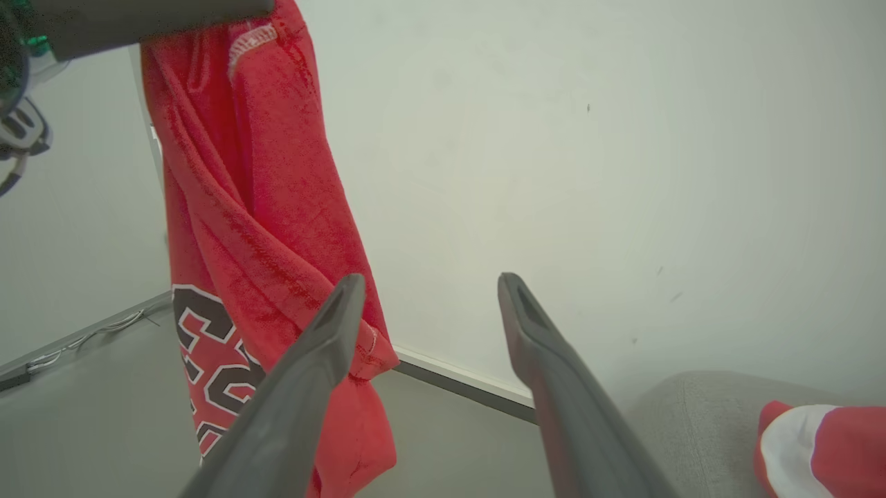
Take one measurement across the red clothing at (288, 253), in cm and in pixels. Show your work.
True span ≈ 9.3 cm
Edge pixels: (172, 278), (359, 239)
Span in pixels = √((359 − 172)² + (278 − 239)²) = 191 px
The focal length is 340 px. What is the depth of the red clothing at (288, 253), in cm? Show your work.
Distance from the camera = focal length × true span ÷ span in pixels = 340 × 9.3 ÷ 191 = 16.6 cm
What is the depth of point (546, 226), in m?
0.527
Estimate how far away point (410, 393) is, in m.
0.741
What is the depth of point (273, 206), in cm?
16.2
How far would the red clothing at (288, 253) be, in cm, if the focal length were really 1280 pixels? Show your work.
Distance from the camera = focal length × true span ÷ span in pixels = 1280 × 9.3 ÷ 191 = 62.3 cm
